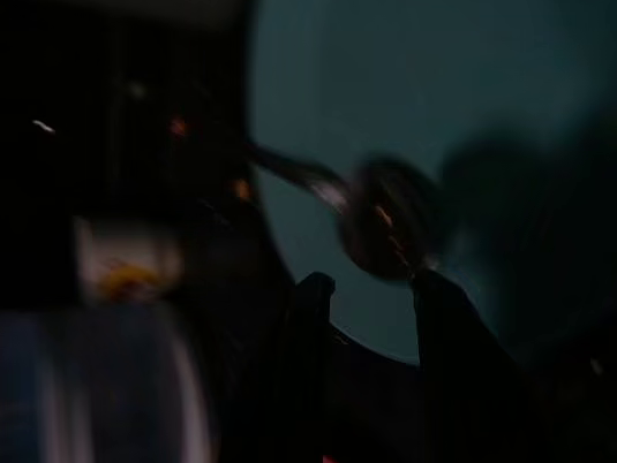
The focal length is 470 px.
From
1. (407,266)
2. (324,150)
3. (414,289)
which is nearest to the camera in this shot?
(414,289)

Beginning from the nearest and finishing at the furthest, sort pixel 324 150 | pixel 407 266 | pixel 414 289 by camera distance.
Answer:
pixel 414 289
pixel 407 266
pixel 324 150

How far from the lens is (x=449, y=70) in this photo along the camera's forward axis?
0.472ft

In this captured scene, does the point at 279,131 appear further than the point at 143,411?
No

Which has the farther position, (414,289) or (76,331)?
(76,331)

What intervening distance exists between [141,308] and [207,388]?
0.100m

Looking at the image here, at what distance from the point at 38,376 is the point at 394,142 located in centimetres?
32.0

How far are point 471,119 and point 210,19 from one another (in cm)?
22.6

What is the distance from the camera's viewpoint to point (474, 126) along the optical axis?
0.134 meters

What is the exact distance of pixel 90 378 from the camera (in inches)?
14.02

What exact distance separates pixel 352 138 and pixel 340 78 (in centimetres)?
2.7

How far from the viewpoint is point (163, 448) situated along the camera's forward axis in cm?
35.8

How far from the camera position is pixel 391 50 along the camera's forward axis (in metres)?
0.168

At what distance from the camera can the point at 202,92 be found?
0.362 meters

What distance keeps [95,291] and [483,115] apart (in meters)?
0.361

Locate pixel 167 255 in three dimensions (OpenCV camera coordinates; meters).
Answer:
(-0.124, 0.021, 0.421)

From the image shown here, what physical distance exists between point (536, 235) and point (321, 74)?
0.125 m

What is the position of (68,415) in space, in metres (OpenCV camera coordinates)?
(-0.166, 0.128, 0.333)

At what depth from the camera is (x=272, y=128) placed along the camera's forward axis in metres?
0.223

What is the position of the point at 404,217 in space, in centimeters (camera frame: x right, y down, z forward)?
(3.0, -0.5, 14.5)

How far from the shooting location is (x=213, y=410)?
365 mm

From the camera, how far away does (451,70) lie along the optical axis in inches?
5.63

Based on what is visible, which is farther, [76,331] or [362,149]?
[76,331]
